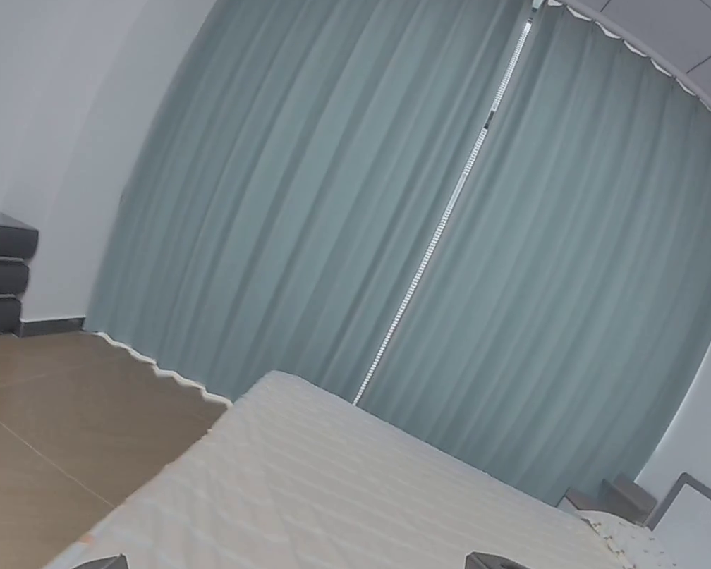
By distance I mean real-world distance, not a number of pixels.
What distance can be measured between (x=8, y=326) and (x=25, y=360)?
26.5 centimetres

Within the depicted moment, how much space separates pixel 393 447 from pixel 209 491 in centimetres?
80.7

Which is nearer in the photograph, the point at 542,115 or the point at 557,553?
the point at 557,553

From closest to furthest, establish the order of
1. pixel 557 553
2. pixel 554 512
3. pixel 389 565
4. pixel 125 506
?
pixel 125 506
pixel 389 565
pixel 557 553
pixel 554 512

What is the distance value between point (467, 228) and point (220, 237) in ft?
3.972

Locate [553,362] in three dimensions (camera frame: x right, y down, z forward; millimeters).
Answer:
(999, 339, 1735)

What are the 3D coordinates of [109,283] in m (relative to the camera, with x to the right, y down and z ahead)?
(-1.403, -0.074, 1.864)

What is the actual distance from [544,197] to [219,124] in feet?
5.449

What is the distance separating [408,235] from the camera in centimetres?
179.1

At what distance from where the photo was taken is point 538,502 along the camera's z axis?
1361 mm

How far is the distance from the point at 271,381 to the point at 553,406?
4.696 ft

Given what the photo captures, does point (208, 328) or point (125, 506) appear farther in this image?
point (208, 328)

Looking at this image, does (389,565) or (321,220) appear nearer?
(389,565)

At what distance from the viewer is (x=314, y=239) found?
5.943 feet

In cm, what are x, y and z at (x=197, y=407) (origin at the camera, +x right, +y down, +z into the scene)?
(-79.8, 60.5, 167.2)

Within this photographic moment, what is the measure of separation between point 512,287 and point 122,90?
6.940 feet

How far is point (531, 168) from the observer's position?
1.779 meters

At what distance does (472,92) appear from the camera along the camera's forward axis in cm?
180.9

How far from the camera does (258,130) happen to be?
1854 mm

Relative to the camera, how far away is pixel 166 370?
6.084 ft

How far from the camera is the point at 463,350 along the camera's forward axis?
1.755m

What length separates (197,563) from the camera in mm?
338

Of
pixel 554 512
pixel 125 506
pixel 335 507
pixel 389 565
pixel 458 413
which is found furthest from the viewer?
pixel 458 413
